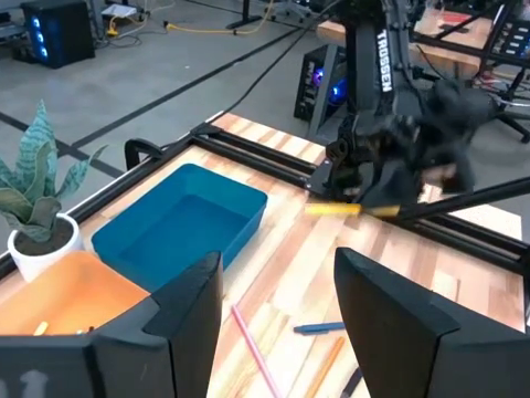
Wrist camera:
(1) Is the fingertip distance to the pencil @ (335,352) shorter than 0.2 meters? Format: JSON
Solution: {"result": false}
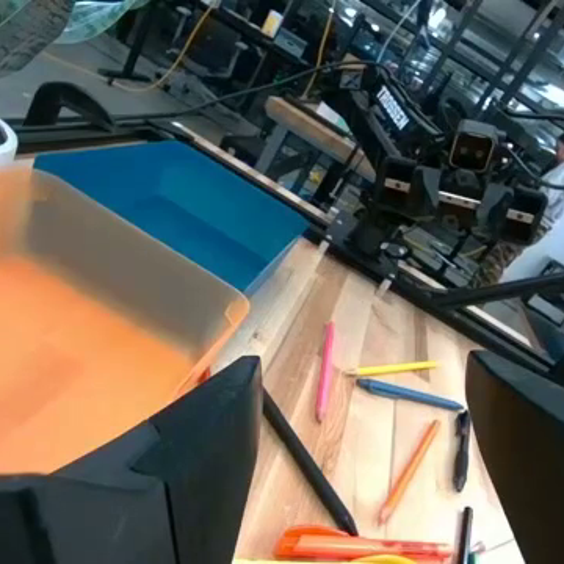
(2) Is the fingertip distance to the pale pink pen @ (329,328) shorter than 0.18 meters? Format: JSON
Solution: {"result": false}
